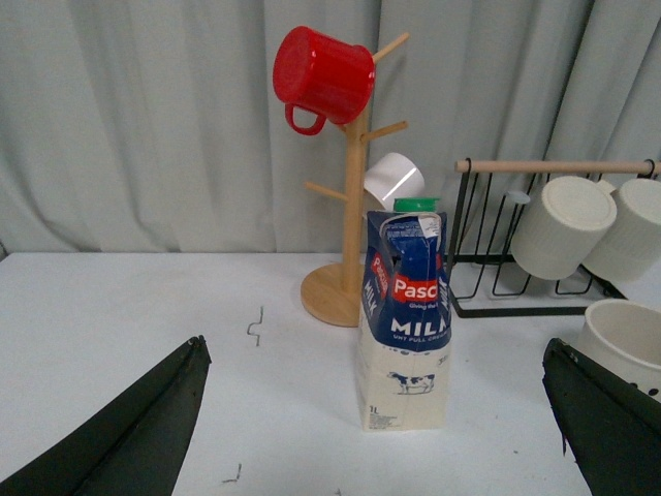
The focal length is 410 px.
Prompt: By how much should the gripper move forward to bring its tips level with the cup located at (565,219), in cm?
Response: about 29.9 cm

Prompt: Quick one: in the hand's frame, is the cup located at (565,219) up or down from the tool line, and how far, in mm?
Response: down: 108 mm

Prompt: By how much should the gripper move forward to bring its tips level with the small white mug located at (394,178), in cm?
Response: about 37.4 cm

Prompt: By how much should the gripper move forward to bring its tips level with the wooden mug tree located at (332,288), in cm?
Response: about 36.1 cm

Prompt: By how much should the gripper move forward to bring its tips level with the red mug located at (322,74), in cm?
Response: about 29.5 cm

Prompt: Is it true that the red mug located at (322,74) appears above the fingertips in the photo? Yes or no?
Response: yes

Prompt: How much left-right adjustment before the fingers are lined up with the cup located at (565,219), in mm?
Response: right: 229 mm

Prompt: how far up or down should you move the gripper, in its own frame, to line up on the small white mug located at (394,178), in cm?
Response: down: 9.1 cm

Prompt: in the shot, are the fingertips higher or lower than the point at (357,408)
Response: higher

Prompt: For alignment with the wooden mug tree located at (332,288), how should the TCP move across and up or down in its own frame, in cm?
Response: left: 0.7 cm; down: 23.5 cm

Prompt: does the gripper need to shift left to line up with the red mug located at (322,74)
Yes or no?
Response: yes

